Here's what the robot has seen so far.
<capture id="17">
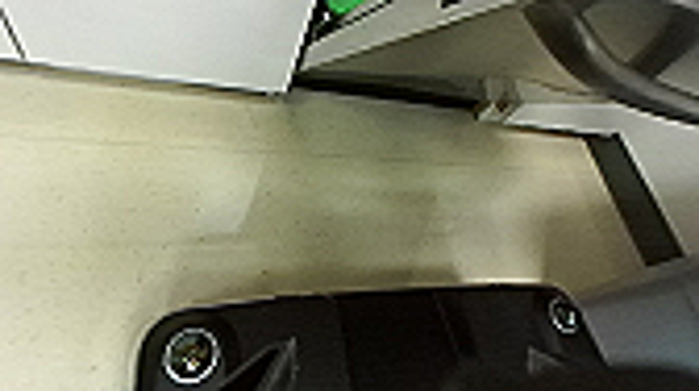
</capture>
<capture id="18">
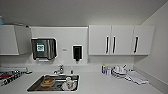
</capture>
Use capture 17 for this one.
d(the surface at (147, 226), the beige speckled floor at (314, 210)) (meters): 0.34
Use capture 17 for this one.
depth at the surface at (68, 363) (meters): 0.60
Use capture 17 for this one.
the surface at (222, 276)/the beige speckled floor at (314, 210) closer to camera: surface at (222, 276)
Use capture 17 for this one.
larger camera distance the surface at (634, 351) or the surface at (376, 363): surface at (634, 351)
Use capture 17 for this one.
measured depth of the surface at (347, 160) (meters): 0.97
